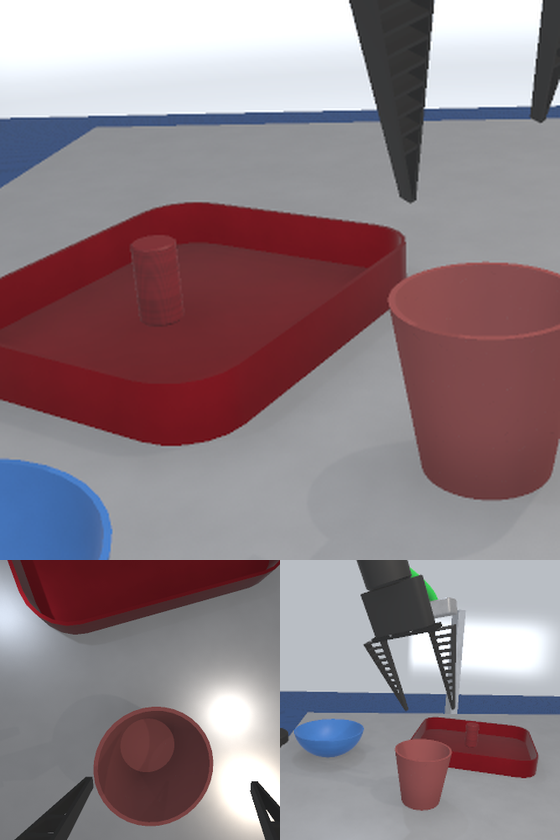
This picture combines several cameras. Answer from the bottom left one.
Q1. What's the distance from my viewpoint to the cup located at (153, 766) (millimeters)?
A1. 282 millimeters

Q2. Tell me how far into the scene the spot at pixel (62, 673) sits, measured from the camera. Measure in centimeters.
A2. 28.1 centimeters

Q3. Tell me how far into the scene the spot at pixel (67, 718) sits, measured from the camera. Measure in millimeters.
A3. 282 millimeters

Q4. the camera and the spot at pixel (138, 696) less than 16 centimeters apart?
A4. no

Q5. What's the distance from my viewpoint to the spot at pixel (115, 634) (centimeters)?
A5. 28.2 centimeters

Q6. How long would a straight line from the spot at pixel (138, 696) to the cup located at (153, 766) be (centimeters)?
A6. 7.5 centimeters

